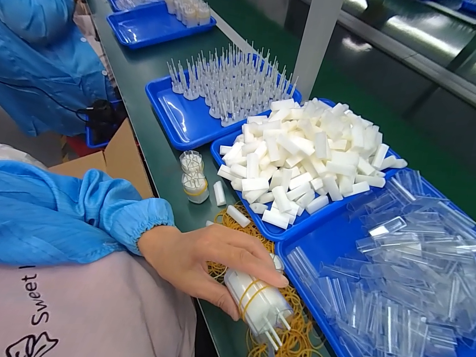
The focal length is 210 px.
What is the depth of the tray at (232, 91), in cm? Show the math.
Opposite edges: (160, 122), (285, 66)
Physical size ≈ 33.5 cm
Size in pixels = √((285 - 160)² + (122 - 66)²) = 137 px
Distance = focal length × physical size / size in pixels = 210 × 33.5 / 137 = 51.4 cm
